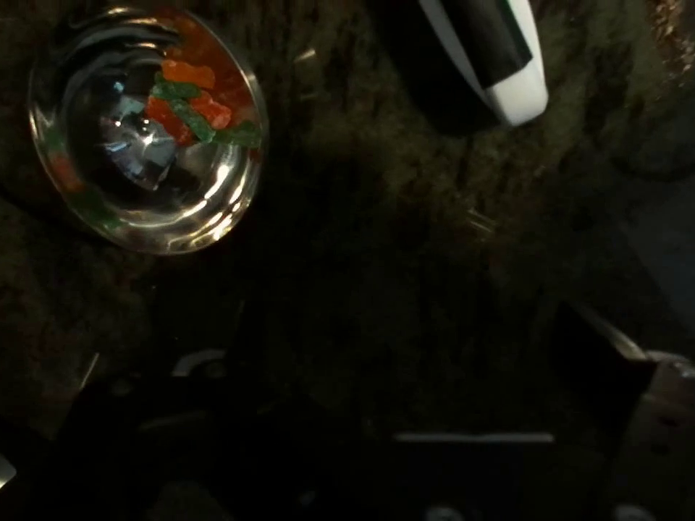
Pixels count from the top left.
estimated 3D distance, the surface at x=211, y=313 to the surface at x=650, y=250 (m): 0.262
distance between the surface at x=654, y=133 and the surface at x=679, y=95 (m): 0.018
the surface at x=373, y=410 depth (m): 0.365
